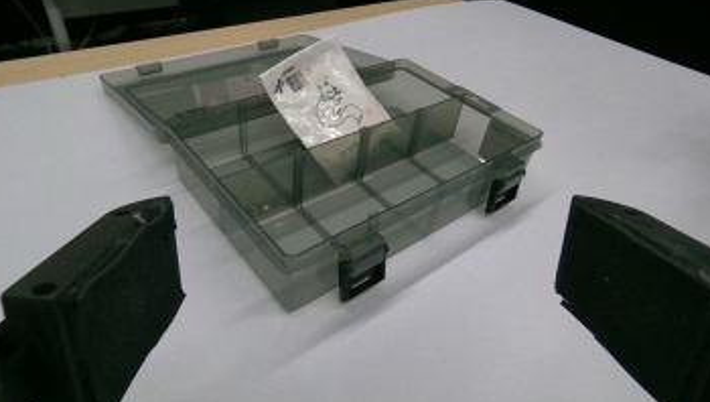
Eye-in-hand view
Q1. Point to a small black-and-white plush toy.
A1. can't see any small black-and-white plush toy

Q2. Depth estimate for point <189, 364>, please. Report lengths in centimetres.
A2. 18.1 cm

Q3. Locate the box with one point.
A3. <337, 187>

